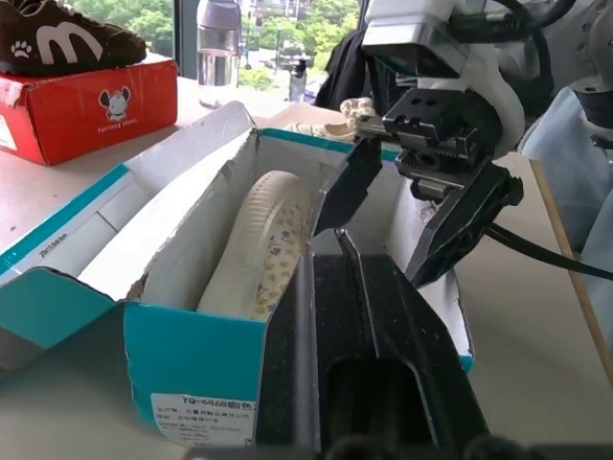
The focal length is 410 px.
For this image, is the camera closer to the spot at pixel (387,260) or not, when compared with the spot at pixel (143,389)? Return a boolean.
=> True
Answer this for the image: the spot at pixel (530,203) closer to the camera than the spot at pixel (232,194)? Return a boolean.
=> False
Which of the two, the spot at pixel (479,31) or the spot at pixel (361,100), is further from the camera?
=> The spot at pixel (361,100).
Taking depth into account, what's the distance between the spot at pixel (361,100) and the spot at pixel (232,194)? Roughly is fine.
=> 255 millimeters.
Could you work out the distance between the spot at pixel (479,31) and the spot at pixel (143,389)? Roughly is fine.
=> 211 millimeters.
Estimate the distance from the camera to the spot at pixel (40,4). Roughly is fine.
=> 377 millimeters.
